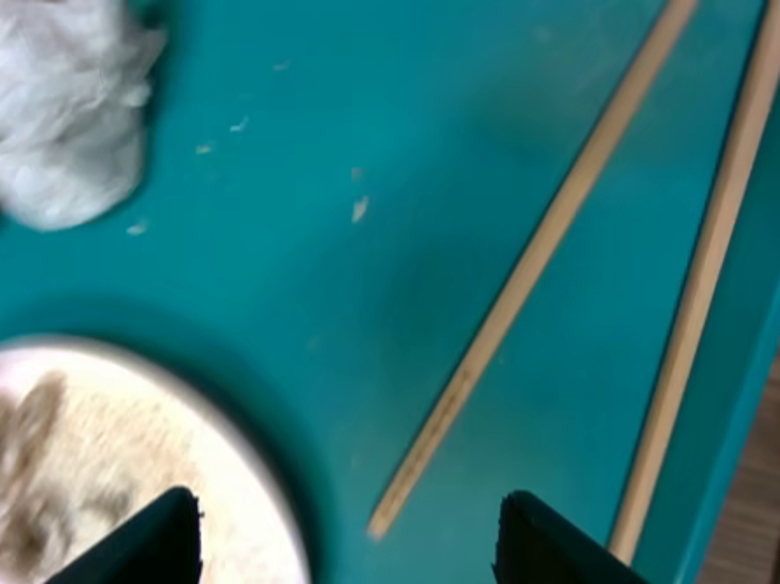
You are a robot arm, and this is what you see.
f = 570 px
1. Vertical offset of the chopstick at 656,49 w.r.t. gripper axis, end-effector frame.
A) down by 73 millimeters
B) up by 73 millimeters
B
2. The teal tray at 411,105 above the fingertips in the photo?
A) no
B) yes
B
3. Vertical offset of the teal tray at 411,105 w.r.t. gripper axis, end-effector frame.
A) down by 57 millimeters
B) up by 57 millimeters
B
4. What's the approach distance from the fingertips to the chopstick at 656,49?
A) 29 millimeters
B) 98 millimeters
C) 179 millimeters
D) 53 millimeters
B
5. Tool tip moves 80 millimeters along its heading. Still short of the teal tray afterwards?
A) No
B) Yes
B
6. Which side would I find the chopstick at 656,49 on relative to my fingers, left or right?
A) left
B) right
B
